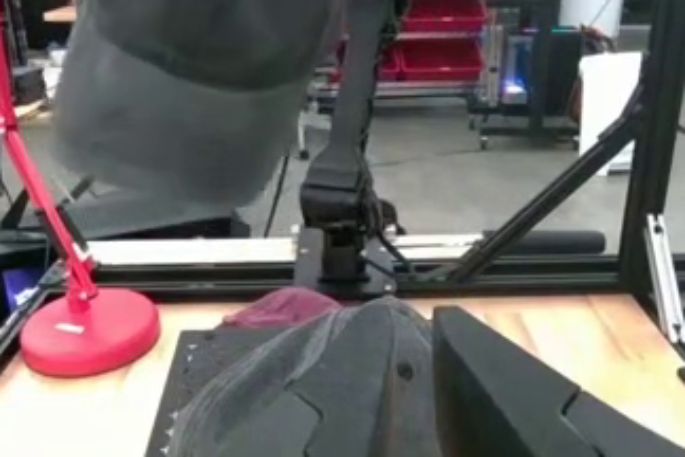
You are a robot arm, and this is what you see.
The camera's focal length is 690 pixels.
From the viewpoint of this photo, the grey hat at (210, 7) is 37 cm away.
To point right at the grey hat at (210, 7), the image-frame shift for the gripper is up.
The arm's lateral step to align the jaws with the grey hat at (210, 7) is 9 cm left.
